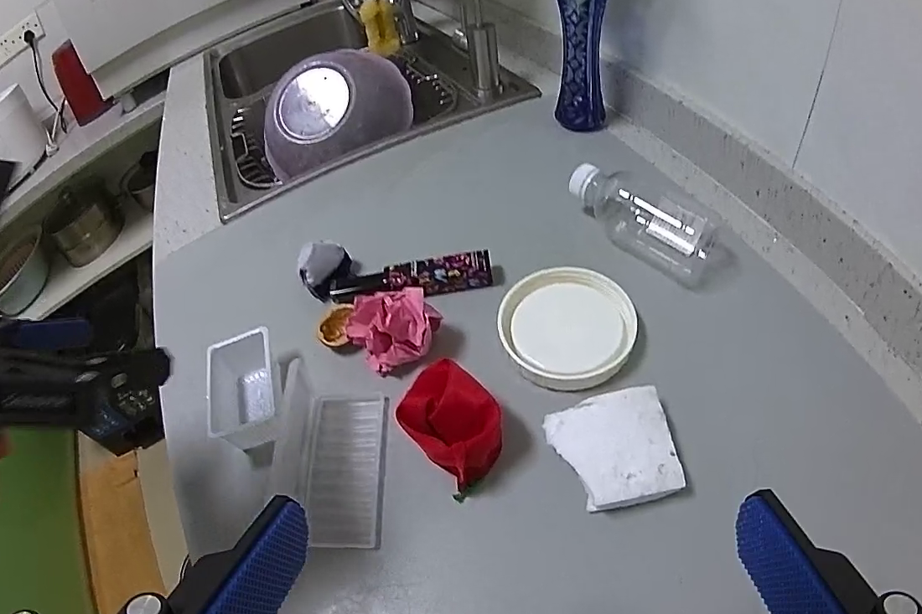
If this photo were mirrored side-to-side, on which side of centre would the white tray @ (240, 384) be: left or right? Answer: right
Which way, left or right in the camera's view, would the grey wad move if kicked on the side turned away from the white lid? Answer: right
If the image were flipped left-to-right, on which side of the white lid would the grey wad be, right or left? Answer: right
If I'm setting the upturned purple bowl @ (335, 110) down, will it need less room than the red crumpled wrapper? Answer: no
